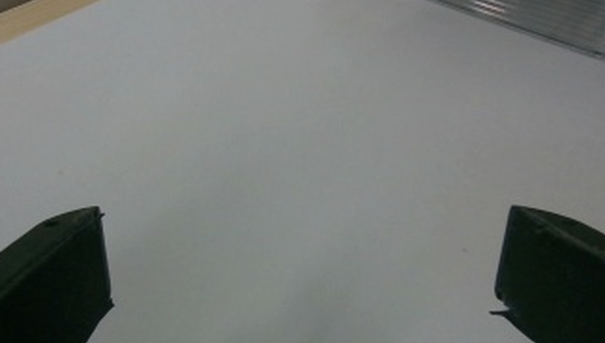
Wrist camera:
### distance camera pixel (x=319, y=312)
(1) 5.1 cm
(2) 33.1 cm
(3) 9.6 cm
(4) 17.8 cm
(4)

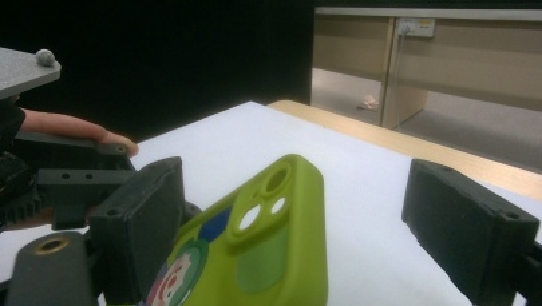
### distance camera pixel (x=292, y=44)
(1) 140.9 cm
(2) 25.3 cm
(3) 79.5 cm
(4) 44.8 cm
(1)

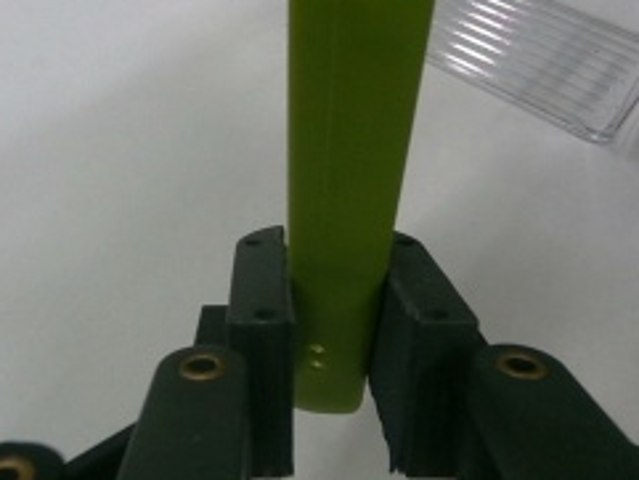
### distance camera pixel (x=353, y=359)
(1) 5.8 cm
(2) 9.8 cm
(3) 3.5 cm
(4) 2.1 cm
(2)

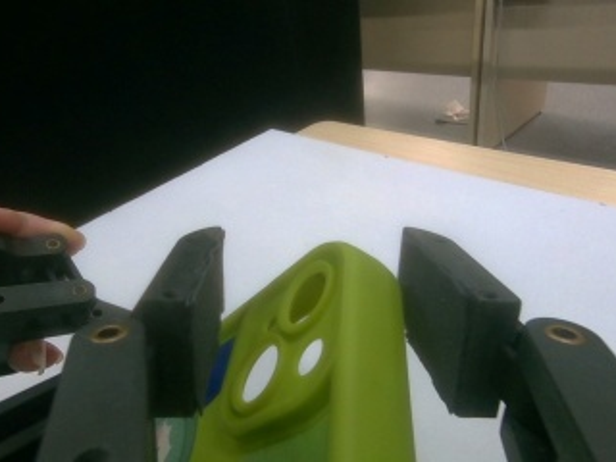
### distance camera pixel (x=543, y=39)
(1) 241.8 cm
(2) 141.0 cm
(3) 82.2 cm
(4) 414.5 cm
(2)

